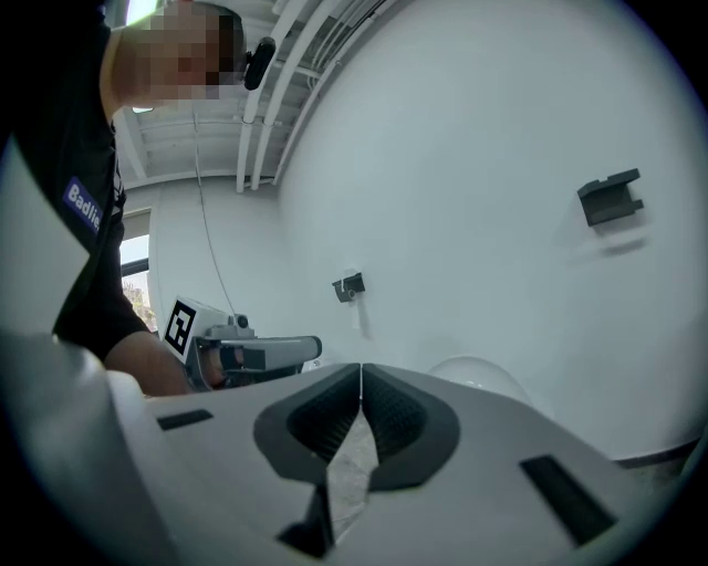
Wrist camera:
Query: From the spot at (x=419, y=335), how far is the spot at (x=492, y=184) in centimeters? Number only.
Result: 65.2
Query: How far does the spot at (x=450, y=365) sit from the spot at (x=384, y=274) in centimeters? Number only.
Result: 53.8
Query: What's the depth of the spot at (x=419, y=335) in this frame in centimeters? Number only.
Result: 71.2
Query: The spot at (x=391, y=312) or the spot at (x=450, y=365): which one is farther away from the camera?
Result: spot at (x=391, y=312)
Query: Relative to the camera, is the spot at (x=303, y=301) nearer than the spot at (x=384, y=274)? True or false?
Result: False
